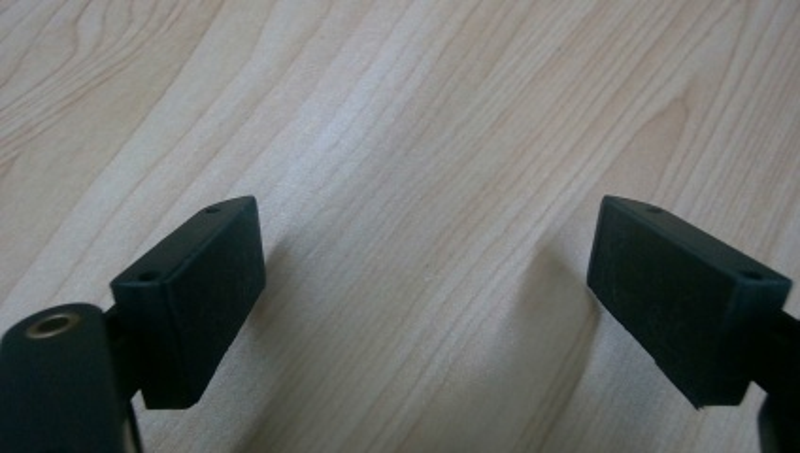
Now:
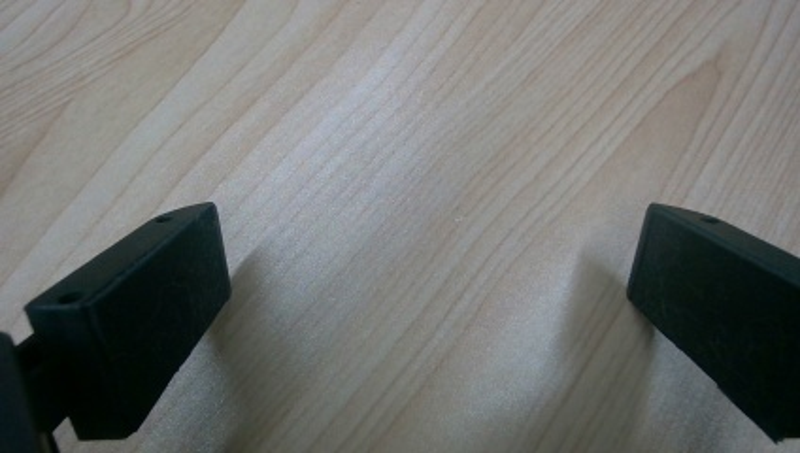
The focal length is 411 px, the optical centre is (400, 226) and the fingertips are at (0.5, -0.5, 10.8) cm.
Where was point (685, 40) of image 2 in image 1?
[656, 74]
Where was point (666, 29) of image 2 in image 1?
[636, 64]
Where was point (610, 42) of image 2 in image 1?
[581, 78]
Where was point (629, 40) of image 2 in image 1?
[600, 75]
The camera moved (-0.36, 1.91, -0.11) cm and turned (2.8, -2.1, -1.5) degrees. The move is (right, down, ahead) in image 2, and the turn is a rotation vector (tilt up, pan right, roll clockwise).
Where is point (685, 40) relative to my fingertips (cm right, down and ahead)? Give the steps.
In image 1: (656, 74)
Lens distortion: small
Corrected for the turn = (656, 74) rotated by (-2.8, 2.1, 1.5) degrees = (677, 100)
Disparity in y = 100 - 40 = 60 px
Pixels from centre = 100 - 226 = -126 px
Depth = (focal length · move down - pixels from centre · move ahead) / disparity = (411 · 1.91 - (-126) · (-0.11)) / 60 = (785.01 - 13.86) / 60 = 771.15 / 60 = 12.9 cm
Right of the camera ≈ 9.1 cm
Down from the camera ≈ -5.9 cm
Offset = (right, down, depth) - fingertips = (9.1, -5.9, 12.9) - (0.5, -0.5, 10.8) = (8.6, -5.4, 2.1) cm
Would closing now pinch that exact spot? no
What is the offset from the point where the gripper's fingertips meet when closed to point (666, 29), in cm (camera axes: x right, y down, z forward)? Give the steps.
In image 1: (636, 64)
Lens distortion: small
Corrected for the turn = (636, 64) rotated by (-2.8, 2.1, 1.5) degrees = (656, 90)
Disparity in y = 90 - 29 = 61 px
Pixels from centre = 90 - 226 = -136 px
Depth = (focal length · move down - pixels from centre · move ahead) / disparity = (411 · 1.91 - (-136) · (-0.11)) / 61 = (785.01 - 14.96) / 61 = 770.05 / 61 = 12.6 cm
Right of the camera ≈ 8.3 cm
Down from the camera ≈ -6.1 cm
Offset = (right, down, depth) - fingertips = (8.3, -6.1, 12.6) - (0.5, -0.5, 10.8) = (7.8, -5.6, 1.8) cm
Would closing now pinch that exact spot? no
